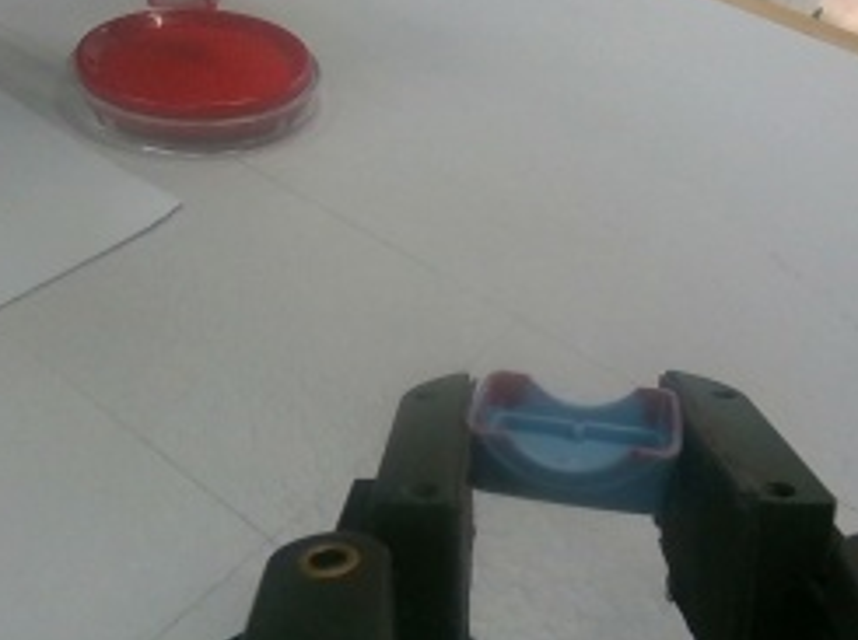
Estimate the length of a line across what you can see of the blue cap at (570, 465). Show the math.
True span ≈ 1.1 cm
Opposite edges: (566, 502), (577, 404)
Apparent span = sqrt((577 - 566)^2 + (502 - 404)^2) = 99 px
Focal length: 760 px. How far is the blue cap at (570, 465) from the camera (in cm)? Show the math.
Depth = focal length * true span / apparent span = 760 * 1.1 / 99 = 8.4 cm
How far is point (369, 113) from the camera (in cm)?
27.3
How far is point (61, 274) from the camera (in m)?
0.195
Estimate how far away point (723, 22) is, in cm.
38.7
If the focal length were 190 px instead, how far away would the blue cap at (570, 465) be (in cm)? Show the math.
Depth = focal length * true span / apparent span = 190 * 1.1 / 99 = 2.1 cm
